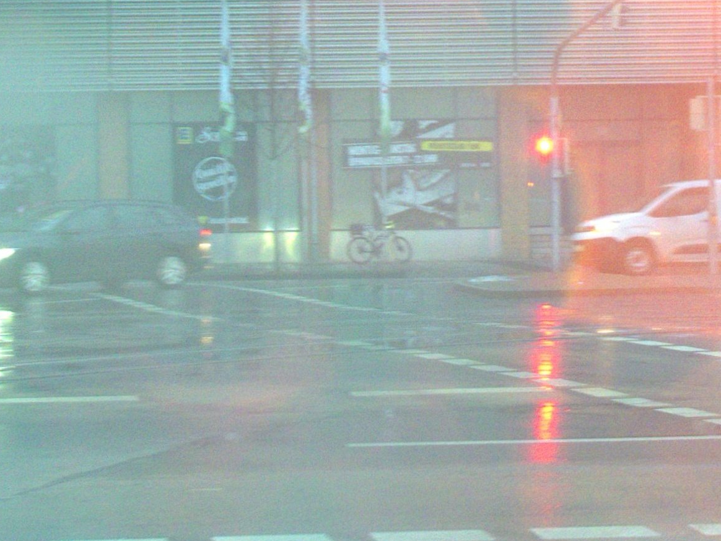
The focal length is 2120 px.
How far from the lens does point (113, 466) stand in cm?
1150

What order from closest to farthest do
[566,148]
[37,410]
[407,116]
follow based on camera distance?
1. [37,410]
2. [566,148]
3. [407,116]

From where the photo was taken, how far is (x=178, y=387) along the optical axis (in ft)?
186

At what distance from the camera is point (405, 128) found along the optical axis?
179ft

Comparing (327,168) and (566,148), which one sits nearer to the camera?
(566,148)

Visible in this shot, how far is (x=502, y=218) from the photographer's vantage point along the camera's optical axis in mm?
56904

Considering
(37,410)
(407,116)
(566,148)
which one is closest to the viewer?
(37,410)

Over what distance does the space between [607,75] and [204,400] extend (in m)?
13.7

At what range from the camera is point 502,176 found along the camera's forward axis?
56.9 m

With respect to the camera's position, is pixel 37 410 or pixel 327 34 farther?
pixel 327 34

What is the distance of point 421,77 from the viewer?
56152mm

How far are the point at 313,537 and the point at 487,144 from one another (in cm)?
4802

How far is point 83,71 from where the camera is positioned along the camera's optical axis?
2206 inches

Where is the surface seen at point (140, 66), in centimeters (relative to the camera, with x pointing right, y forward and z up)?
(-582, 5603, 536)

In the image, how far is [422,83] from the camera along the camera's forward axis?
184ft

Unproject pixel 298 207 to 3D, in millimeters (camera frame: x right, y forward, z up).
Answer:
(-1666, 56823, 1662)

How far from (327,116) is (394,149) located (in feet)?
10.5

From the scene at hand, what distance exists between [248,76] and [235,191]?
370 cm

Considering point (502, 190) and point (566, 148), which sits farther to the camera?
point (502, 190)

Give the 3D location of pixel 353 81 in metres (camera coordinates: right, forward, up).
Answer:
(-0.20, 56.21, 4.98)

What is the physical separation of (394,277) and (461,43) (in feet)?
21.2

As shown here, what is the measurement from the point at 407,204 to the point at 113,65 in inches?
340

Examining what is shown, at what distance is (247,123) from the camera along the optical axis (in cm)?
5425
